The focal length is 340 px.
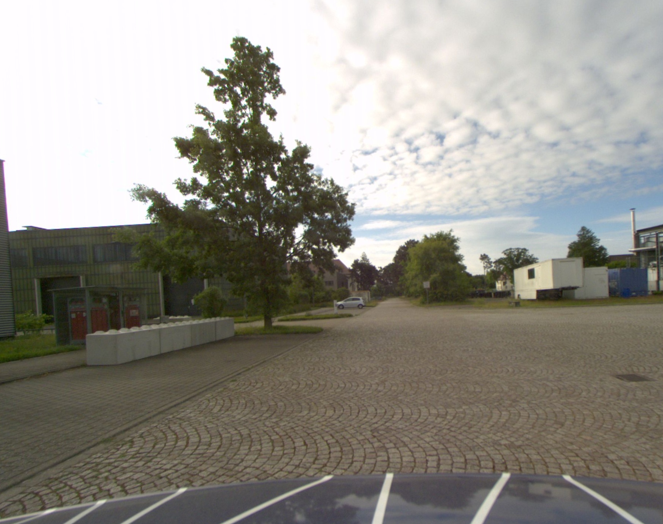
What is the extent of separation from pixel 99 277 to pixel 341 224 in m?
35.8

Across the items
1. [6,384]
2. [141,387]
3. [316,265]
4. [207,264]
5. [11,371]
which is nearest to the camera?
[141,387]

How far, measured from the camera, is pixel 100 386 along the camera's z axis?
310 inches

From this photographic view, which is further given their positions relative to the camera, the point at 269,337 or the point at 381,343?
the point at 269,337

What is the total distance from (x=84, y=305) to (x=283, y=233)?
25.7ft

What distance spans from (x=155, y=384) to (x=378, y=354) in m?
5.51

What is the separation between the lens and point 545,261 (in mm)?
26826

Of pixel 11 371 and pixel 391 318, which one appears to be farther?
pixel 391 318

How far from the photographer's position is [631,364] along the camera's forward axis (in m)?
6.62

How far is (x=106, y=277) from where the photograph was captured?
136 ft

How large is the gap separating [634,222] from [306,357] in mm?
40835

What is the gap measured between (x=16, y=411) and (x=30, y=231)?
45528mm

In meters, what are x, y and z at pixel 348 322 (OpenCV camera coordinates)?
(1.31, 3.94, 22.32)

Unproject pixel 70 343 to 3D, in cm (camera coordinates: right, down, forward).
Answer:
(-964, 321, 1477)

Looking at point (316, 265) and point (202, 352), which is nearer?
point (202, 352)

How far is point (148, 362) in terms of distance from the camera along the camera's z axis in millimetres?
10680

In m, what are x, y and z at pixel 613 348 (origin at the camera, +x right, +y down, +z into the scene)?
(7.97, 2.37, 8.30)

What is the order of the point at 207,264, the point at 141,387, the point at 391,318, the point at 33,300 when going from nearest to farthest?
the point at 141,387
the point at 207,264
the point at 391,318
the point at 33,300

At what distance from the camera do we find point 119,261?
135 feet

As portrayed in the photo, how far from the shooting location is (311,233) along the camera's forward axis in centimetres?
1605

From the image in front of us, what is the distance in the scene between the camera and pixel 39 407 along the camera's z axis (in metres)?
6.49

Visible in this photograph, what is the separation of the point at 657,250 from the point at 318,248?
37.0 metres

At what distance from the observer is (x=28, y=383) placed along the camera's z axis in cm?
842
